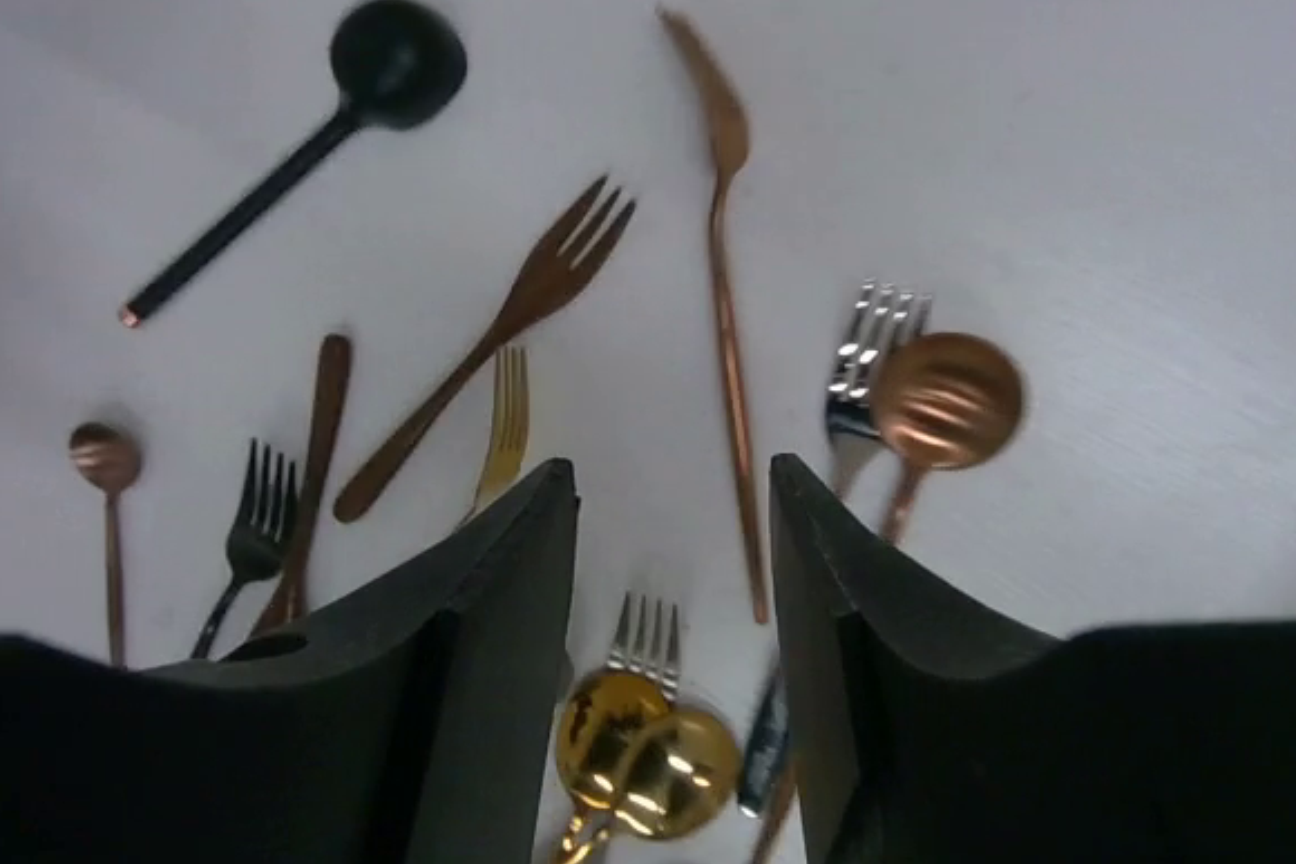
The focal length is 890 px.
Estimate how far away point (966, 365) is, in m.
0.285
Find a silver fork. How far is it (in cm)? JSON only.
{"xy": [890, 315], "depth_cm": 30.8}
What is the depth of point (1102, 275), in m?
0.298
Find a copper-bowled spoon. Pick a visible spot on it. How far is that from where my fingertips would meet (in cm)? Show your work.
Where the fingertips would meet: pixel (672, 475), depth ≈ 14.9 cm
Copper-bowled spoon: pixel (946, 400), depth ≈ 28.8 cm
Forward = object depth − fingertip depth = 28.8 − 14.9 = 13.9 cm
Right of the fingertips ≈ 8.4 cm
Down from the fingertips ≈ -0.6 cm
Total distance = √(forward² + right² + down²) = √(13.9² + 8.4² + (-0.6)²) = 16.3 cm
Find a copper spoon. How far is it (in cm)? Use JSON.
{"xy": [106, 454], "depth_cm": 34.4}
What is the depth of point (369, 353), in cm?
33.8
